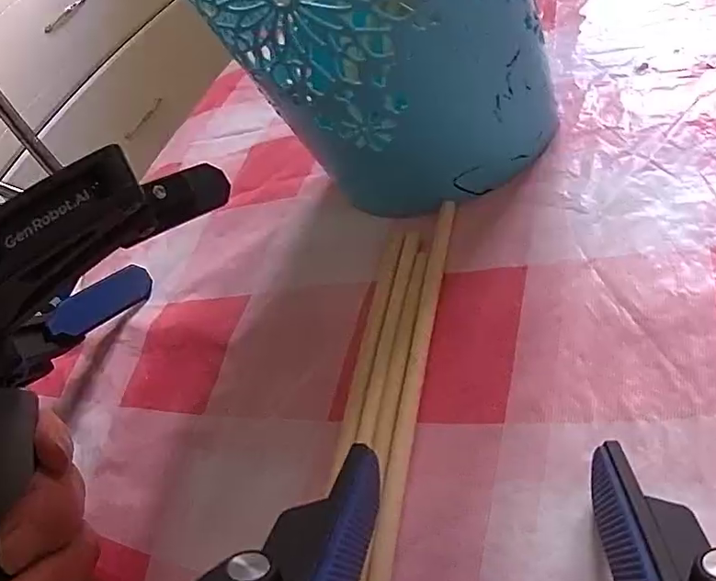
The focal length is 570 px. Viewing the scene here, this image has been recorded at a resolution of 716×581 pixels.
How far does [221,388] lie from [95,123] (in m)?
1.19

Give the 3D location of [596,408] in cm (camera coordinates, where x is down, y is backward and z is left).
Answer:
(3.0, -13.0, -5.9)

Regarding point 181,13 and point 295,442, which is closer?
point 295,442

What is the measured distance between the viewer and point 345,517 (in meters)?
0.10

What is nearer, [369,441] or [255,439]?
[369,441]

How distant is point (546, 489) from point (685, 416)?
0.126ft

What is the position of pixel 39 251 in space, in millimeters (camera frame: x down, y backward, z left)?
(-11, -136, 88)

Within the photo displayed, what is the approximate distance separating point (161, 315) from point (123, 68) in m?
1.20

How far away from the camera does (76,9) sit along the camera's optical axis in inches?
42.52

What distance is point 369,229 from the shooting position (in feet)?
0.73

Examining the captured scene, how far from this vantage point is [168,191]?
0.19m

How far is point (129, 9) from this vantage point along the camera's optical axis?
119.9 centimetres

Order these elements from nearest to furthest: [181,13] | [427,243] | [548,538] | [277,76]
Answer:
[548,538]
[277,76]
[427,243]
[181,13]

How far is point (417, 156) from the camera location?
190mm

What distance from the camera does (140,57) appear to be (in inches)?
49.12

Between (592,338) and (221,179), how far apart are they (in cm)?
14.6

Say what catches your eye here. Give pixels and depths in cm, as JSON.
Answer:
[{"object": "sticks", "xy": [392, 368], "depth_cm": 16.9}, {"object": "basket", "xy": [373, 10], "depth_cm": 14.7}]

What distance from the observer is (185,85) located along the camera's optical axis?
54.20 inches
